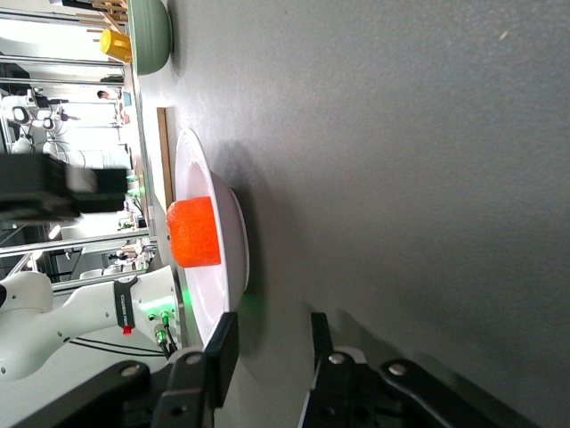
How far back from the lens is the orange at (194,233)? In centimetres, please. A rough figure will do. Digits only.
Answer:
29
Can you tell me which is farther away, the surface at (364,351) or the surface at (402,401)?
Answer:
surface at (364,351)
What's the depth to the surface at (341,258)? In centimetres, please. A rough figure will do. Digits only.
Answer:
16
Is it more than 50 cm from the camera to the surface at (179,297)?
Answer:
Yes.
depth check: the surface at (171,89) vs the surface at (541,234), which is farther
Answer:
surface at (171,89)
